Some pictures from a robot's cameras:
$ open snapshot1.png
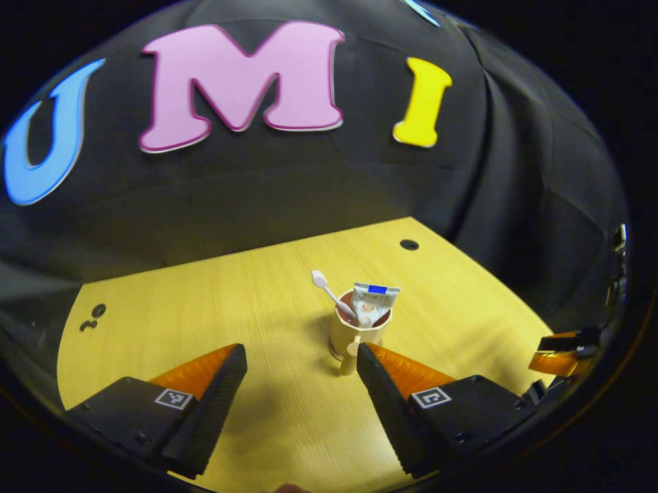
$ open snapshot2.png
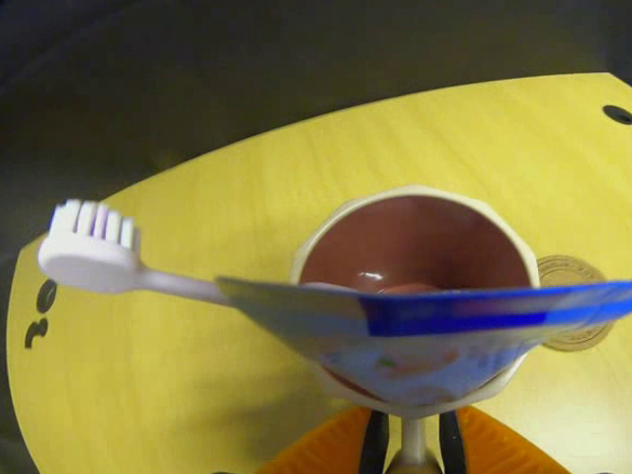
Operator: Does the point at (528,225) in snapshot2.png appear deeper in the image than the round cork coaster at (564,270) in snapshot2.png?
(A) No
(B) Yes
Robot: B
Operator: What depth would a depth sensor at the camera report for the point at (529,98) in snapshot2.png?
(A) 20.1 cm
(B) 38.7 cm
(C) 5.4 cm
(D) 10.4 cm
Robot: B
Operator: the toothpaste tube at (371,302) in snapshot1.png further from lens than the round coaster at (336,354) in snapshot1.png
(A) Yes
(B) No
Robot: B
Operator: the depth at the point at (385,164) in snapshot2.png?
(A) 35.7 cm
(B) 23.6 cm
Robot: A
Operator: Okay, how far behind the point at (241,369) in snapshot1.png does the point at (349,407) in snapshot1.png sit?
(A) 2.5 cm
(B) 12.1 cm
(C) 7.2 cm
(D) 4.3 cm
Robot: B
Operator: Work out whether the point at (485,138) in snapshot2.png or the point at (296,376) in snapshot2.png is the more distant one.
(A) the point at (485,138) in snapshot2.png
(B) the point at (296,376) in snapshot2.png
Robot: A
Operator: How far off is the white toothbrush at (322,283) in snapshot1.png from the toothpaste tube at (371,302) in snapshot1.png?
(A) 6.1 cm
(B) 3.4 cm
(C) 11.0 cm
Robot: A
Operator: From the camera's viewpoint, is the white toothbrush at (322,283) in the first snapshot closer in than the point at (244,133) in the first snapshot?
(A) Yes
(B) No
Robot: A
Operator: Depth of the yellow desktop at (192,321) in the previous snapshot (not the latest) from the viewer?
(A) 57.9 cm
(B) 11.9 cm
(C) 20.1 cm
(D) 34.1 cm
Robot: D
